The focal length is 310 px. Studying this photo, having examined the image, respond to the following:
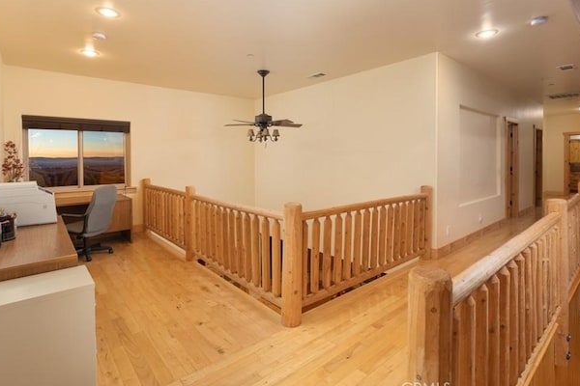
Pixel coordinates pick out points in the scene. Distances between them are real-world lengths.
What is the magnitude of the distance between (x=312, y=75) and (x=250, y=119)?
247 centimetres

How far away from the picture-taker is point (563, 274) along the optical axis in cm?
273

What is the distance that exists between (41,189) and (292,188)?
4.18 metres

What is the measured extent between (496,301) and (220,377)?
5.24 feet

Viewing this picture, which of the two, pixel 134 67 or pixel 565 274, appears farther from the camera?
pixel 134 67

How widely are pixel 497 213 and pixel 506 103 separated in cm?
208

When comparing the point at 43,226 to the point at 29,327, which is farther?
the point at 43,226

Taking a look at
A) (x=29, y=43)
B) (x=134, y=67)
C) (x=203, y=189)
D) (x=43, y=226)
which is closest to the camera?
(x=43, y=226)

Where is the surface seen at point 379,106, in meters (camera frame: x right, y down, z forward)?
(1.30, -1.27, 4.61)

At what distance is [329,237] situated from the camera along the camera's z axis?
289 centimetres

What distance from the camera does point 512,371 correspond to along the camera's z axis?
1730 millimetres

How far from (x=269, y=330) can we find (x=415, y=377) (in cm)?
163

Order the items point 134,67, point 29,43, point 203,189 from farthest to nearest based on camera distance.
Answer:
point 203,189 → point 134,67 → point 29,43

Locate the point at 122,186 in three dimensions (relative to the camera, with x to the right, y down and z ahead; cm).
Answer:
(-293, -11, 543)

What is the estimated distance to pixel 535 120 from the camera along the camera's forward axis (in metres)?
7.42

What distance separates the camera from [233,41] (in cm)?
358

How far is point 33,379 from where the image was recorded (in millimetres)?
1459

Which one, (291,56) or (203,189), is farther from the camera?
(203,189)

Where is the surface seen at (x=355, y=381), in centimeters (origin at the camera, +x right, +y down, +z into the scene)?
(39, 114, 192)

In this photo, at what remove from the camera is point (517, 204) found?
22.1 feet

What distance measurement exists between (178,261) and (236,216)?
4.80ft

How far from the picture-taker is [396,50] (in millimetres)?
3875

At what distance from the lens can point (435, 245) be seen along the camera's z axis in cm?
419
